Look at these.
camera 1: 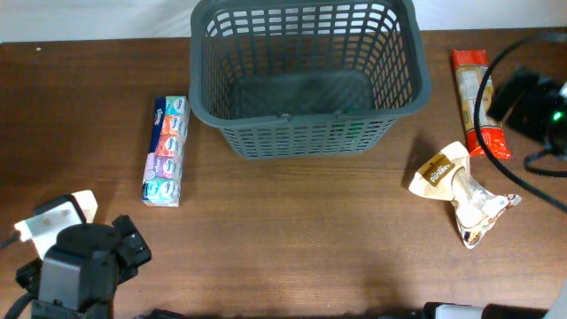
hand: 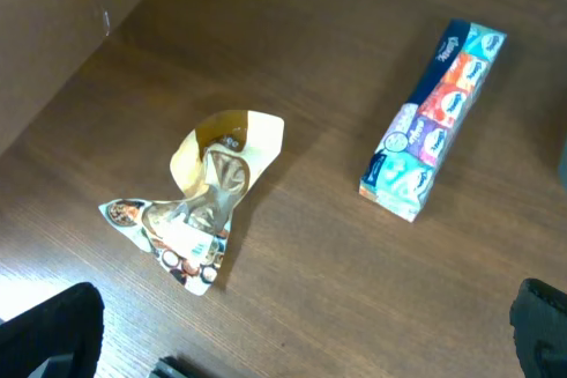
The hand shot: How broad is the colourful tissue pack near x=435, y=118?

about 6.5 cm

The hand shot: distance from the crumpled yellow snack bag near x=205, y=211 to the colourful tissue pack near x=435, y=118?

about 28.0 cm

